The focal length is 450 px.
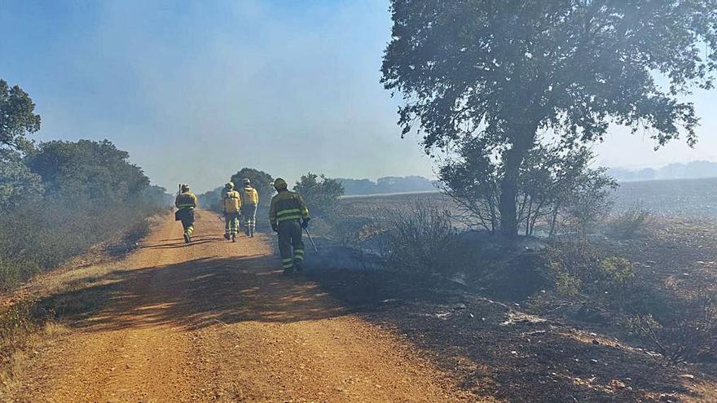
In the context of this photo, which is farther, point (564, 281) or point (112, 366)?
point (564, 281)

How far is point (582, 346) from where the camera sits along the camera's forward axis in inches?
212

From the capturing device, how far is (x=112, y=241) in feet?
61.3

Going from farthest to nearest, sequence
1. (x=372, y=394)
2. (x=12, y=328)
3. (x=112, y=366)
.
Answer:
1. (x=12, y=328)
2. (x=112, y=366)
3. (x=372, y=394)

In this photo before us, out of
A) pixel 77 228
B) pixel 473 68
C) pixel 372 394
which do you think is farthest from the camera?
pixel 77 228

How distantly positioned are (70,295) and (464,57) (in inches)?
435

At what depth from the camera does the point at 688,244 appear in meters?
12.1

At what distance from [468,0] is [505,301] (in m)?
7.87

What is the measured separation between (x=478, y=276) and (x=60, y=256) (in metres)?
12.7

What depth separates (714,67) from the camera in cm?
1247

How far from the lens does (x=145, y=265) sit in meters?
11.7

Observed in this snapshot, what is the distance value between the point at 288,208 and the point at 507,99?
680 cm

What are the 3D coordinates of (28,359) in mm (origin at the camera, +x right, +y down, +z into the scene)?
(-3952, 1891, 5328)

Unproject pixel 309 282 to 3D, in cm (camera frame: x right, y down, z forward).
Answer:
(-104, 170, 940)

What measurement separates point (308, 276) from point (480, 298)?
3797 mm

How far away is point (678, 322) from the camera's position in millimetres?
6738

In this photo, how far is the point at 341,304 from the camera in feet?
25.1

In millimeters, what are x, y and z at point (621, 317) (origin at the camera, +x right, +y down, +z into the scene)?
(4284, 1900, 7262)

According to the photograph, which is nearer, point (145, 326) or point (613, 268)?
point (145, 326)

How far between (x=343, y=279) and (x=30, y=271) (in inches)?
352

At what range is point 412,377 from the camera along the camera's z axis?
462 cm

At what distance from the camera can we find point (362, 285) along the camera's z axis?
29.8 feet
